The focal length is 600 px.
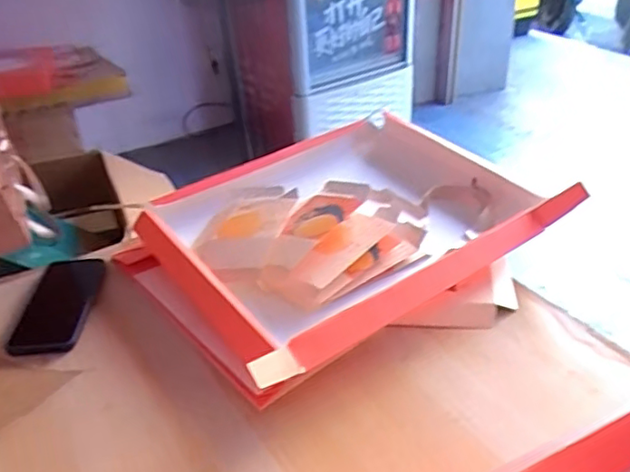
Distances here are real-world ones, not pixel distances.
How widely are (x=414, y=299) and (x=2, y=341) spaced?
46.2 centimetres

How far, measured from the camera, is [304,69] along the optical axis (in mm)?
2525

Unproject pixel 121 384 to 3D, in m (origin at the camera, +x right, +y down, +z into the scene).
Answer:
(-0.200, 0.154, 0.634)

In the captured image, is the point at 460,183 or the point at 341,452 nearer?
the point at 341,452

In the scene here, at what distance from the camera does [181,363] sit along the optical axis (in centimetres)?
64.4

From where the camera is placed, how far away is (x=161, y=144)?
2.824m

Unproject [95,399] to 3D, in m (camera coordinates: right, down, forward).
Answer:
(-0.220, 0.164, 0.619)

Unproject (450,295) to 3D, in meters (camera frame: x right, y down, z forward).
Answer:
(0.156, 0.069, 0.686)

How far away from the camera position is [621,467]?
1.591 ft

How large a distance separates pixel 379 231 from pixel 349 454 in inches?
11.15

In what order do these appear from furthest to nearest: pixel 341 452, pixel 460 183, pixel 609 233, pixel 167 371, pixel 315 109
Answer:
pixel 315 109
pixel 609 233
pixel 460 183
pixel 167 371
pixel 341 452

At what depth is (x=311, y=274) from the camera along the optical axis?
2.197 feet

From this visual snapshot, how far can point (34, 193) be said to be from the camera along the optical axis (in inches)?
56.20

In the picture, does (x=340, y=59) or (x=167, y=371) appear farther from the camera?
(x=340, y=59)

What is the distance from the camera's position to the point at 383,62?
2.760 m

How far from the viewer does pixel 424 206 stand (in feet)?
2.762

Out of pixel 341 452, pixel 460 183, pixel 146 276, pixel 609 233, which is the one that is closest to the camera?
pixel 341 452

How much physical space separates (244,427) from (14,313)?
328mm

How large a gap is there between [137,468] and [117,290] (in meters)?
0.258

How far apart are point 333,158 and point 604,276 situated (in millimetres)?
1421

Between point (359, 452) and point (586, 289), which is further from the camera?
point (586, 289)

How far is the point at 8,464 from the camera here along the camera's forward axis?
567mm
